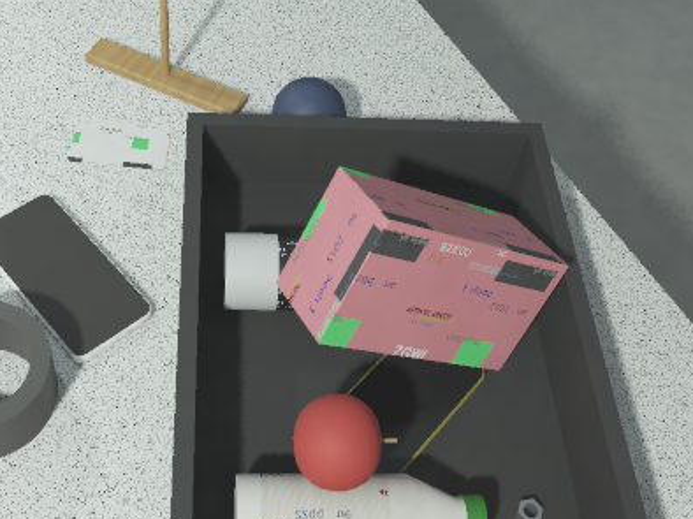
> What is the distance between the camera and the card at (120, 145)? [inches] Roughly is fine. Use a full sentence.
The image puts the card at (120, 145) at a depth of 33 inches.
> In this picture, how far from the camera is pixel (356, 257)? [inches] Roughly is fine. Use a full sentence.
Pixel (356, 257) sits 24 inches from the camera.
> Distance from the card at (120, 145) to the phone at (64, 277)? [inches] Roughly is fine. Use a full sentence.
The estimated distance from the card at (120, 145) to the phone at (64, 277) is 6 inches.
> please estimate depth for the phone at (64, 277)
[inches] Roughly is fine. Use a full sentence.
The phone at (64, 277) lies at roughly 29 inches from the camera.
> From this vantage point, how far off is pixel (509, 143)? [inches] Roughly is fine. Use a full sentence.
The range from the camera to pixel (509, 143) is 32 inches.
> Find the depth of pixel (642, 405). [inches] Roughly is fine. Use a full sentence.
Measured from the camera, pixel (642, 405) is 30 inches away.
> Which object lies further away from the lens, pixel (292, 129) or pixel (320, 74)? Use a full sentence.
When pixel (292, 129) and pixel (320, 74) are compared by camera distance, the farther is pixel (320, 74).
